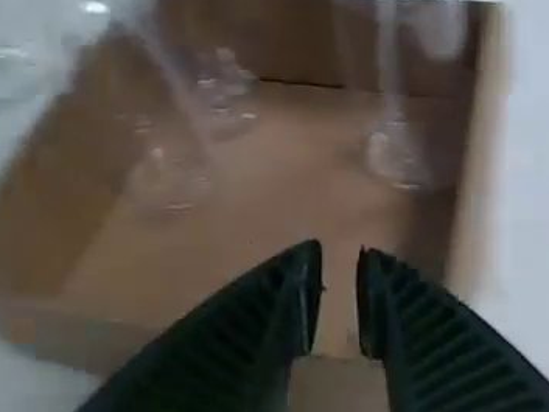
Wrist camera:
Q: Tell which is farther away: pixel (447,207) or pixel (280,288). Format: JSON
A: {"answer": "pixel (447,207)"}
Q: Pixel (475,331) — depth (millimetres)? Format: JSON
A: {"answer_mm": 107}
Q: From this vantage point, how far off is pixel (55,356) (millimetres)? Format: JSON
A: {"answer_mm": 265}
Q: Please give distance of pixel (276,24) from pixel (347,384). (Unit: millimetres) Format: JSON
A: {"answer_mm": 170}
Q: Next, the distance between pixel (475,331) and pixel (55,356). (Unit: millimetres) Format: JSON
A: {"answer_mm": 194}
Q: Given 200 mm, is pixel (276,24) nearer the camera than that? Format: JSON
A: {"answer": false}
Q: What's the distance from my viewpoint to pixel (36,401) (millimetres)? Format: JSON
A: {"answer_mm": 268}
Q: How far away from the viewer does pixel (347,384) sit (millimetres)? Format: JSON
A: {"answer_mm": 191}
